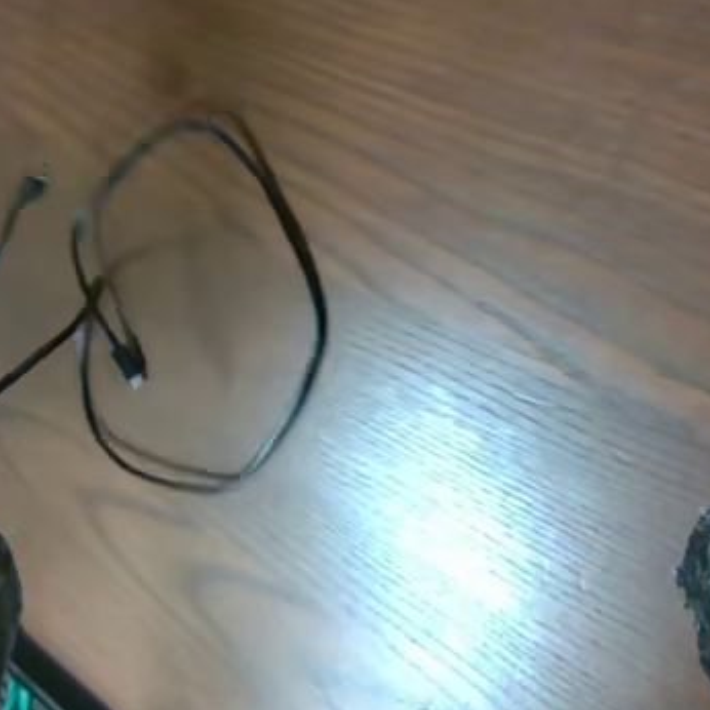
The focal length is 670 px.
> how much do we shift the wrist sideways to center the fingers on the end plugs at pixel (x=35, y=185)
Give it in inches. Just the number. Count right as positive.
-7.5
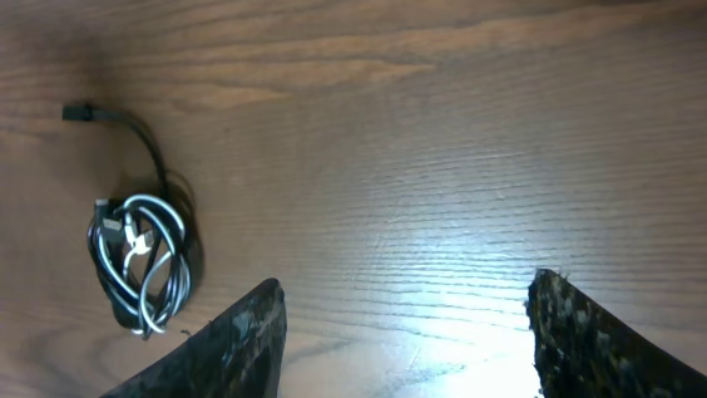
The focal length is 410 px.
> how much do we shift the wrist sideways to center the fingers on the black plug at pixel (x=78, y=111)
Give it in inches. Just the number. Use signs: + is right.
-10.7
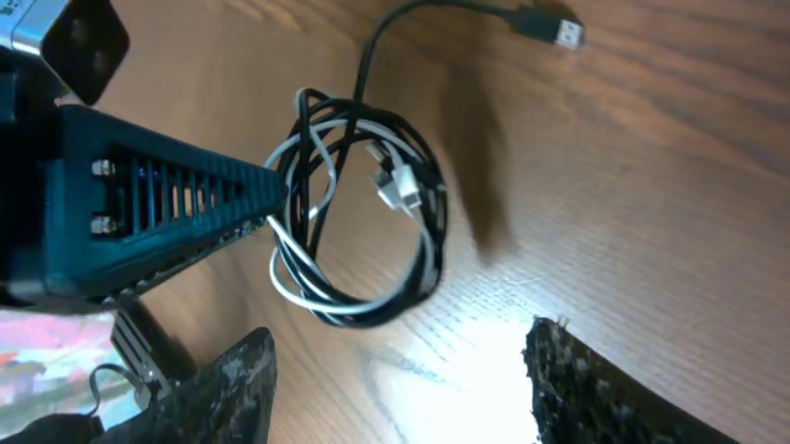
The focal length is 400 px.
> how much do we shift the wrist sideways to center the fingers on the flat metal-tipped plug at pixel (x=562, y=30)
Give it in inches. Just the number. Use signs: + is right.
+3.8
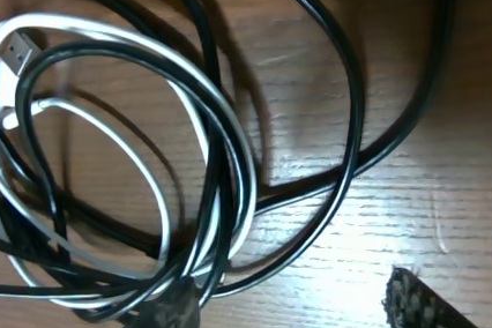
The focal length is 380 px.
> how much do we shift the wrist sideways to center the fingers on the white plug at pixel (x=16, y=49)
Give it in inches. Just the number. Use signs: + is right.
-4.0
